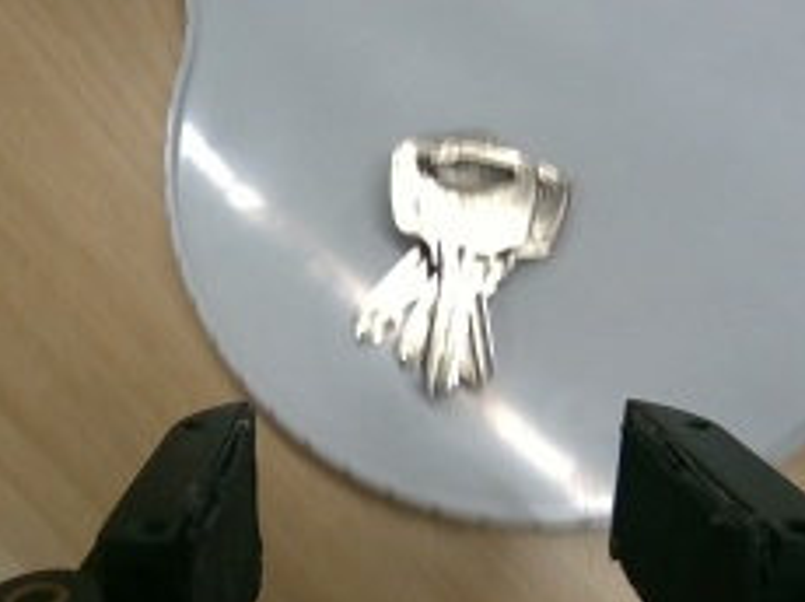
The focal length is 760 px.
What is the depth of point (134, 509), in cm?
7.4
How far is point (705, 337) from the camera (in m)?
0.17
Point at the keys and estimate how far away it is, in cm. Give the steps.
Position in the image: (463, 253)
Opposite edges: (405, 366), (494, 145)
Apparent span = sqrt((494 - 405)^2 + (366 - 145)^2) = 238 px
Real span ≈ 5.6 cm
Depth = focal length * real span / apparent span = 760 * 5.6 / 238 = 17.9 cm
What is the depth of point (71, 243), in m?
0.18
